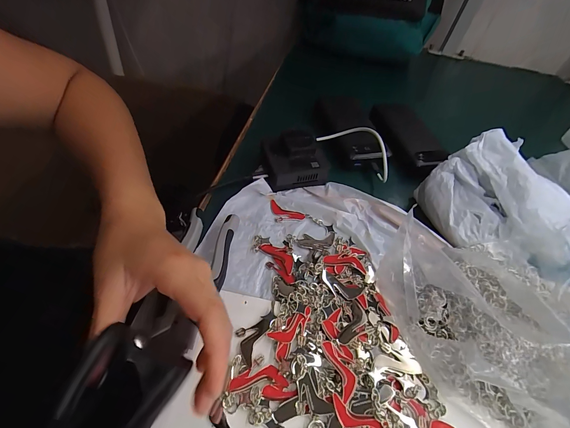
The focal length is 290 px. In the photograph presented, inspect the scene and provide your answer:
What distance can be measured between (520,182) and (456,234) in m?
0.084

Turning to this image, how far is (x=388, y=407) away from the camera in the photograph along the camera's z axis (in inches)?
9.15

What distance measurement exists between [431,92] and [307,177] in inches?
25.96

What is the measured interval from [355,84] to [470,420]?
78.5 cm

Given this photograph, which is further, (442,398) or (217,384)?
(442,398)

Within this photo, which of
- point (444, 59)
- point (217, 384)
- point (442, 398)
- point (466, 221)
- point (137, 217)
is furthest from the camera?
point (444, 59)

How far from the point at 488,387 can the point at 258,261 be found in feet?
0.753

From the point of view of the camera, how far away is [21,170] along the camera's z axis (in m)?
0.314

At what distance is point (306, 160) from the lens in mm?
377

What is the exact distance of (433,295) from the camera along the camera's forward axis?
287 millimetres

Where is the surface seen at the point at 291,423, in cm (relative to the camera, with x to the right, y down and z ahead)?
(0.5, 15.9, 22.2)

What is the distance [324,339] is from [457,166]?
254 mm

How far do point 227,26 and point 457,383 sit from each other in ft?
3.986

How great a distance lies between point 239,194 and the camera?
34.8 centimetres

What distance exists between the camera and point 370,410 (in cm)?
23.0

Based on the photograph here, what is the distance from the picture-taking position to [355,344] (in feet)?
0.846

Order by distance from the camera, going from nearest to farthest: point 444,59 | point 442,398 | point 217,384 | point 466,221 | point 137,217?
point 217,384, point 137,217, point 442,398, point 466,221, point 444,59

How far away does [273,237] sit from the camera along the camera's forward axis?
1.088ft

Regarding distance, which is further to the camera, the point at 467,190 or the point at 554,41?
the point at 554,41

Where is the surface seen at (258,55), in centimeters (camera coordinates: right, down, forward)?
(-11.4, -67.1, 123.6)

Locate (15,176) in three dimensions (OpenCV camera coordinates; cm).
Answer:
(-28.9, -4.0, 31.4)

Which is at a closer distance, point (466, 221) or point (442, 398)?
point (442, 398)

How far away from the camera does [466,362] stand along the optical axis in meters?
0.256
